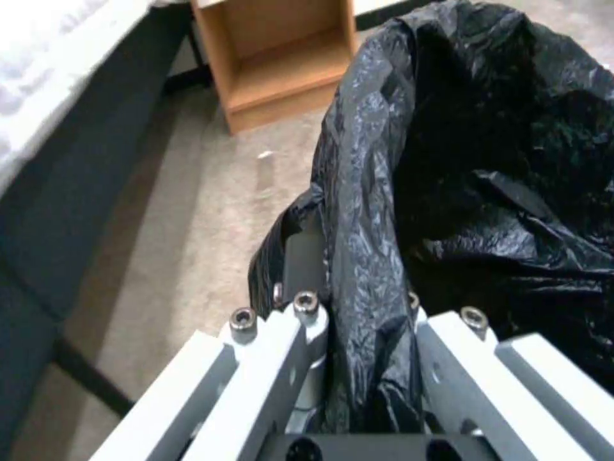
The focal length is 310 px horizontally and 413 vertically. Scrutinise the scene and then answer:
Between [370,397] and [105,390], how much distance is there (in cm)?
52.8

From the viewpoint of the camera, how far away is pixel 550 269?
7.00 inches

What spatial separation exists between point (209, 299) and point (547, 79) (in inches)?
22.94

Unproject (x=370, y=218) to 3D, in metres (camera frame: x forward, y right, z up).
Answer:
(0.101, 0.021, 0.002)

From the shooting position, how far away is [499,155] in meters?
0.184

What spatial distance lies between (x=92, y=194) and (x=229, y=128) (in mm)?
562

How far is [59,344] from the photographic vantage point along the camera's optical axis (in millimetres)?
404

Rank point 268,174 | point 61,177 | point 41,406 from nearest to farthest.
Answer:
point 61,177, point 41,406, point 268,174

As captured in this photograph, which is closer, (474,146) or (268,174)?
(474,146)

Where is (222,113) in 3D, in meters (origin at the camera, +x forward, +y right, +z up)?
(1.064, -0.281, 0.292)

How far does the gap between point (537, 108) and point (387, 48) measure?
0.096m

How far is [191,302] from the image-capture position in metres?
0.625

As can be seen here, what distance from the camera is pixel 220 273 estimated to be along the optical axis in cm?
65.5

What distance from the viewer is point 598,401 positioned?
65 mm

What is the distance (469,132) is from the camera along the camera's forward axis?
17.8 cm

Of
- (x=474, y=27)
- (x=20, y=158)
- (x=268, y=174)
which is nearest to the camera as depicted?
(x=474, y=27)

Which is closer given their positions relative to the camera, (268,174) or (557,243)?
(557,243)

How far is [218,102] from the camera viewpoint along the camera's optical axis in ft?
3.665

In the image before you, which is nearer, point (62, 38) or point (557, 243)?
point (557, 243)

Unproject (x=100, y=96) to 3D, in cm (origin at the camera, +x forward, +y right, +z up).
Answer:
(52.5, -34.7, 16.7)

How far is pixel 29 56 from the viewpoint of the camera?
35.2 cm

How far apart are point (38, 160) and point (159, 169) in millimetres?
565

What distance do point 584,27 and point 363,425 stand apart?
1239 mm
